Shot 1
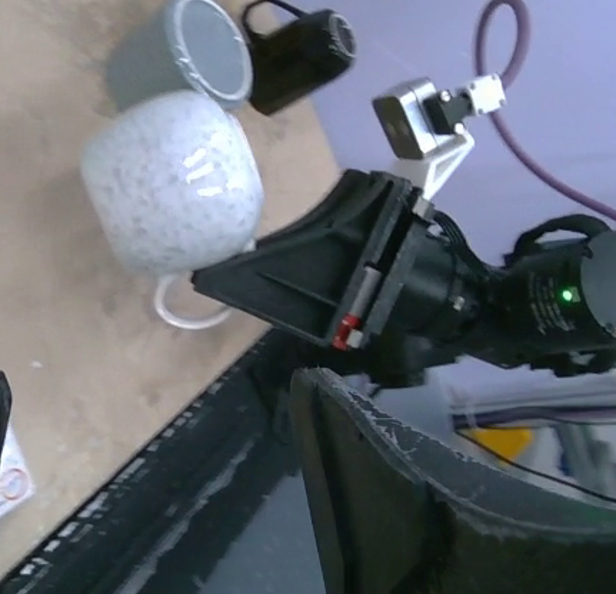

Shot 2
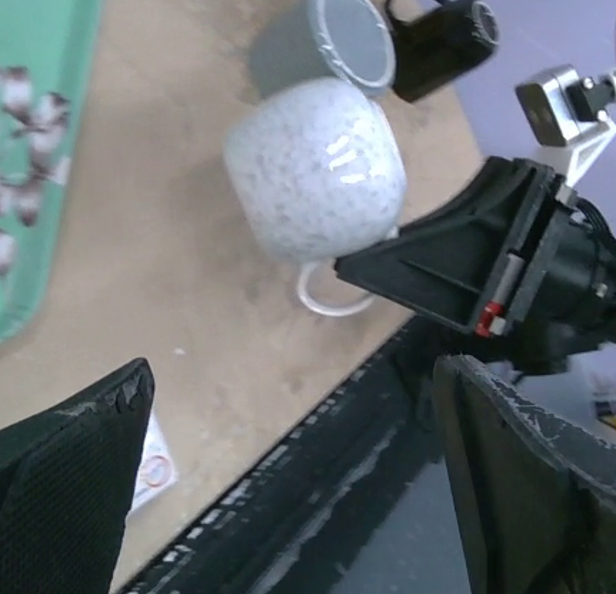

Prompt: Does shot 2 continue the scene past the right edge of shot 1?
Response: no

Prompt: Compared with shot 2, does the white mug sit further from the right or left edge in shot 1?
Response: right

